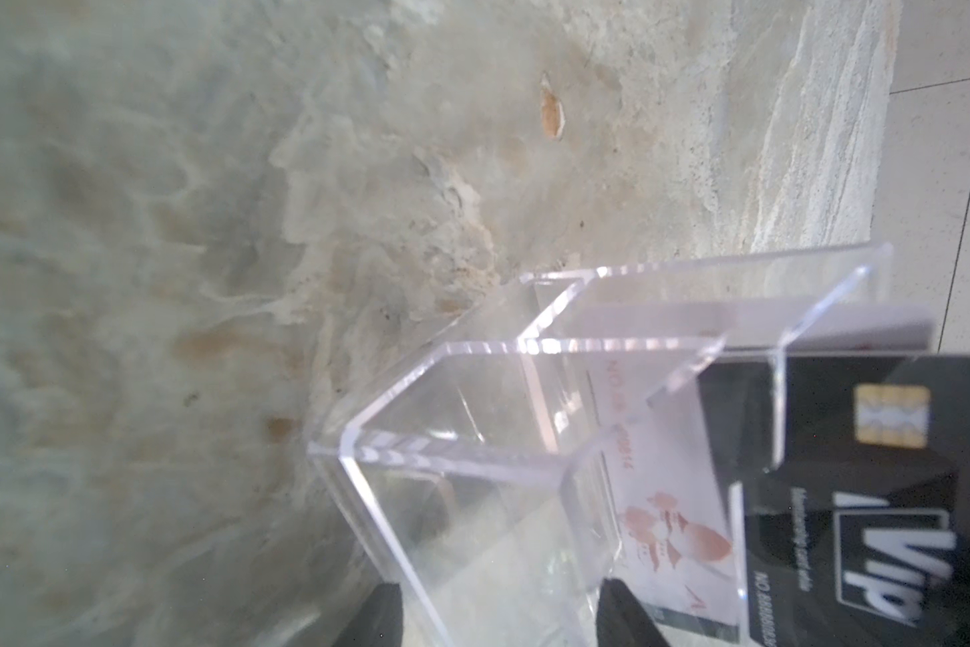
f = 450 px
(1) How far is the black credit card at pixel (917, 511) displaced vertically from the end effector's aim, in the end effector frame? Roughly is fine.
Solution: up 0.03 metres
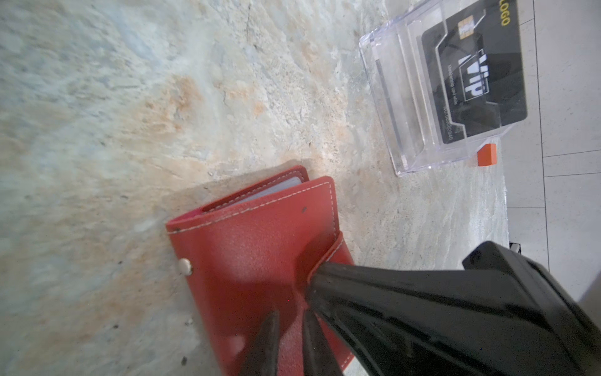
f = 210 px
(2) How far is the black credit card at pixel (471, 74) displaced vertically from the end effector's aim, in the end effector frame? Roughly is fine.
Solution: up 0.10 metres
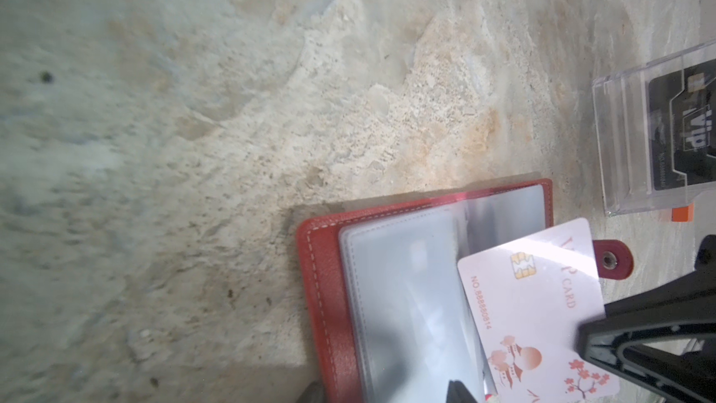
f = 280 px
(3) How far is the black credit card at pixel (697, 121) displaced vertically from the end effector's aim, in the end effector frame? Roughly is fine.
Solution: up 0.06 metres
